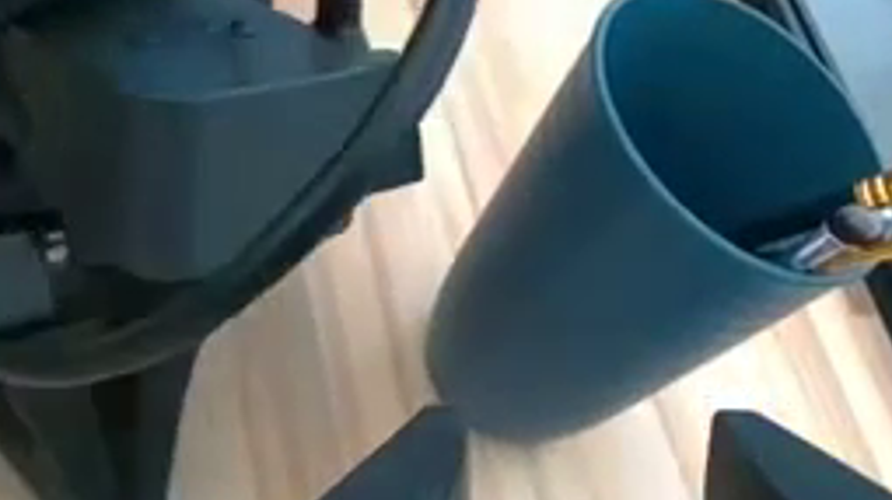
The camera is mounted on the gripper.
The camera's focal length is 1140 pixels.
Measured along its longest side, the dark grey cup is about 12.3 cm.
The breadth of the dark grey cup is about 7.4 cm.
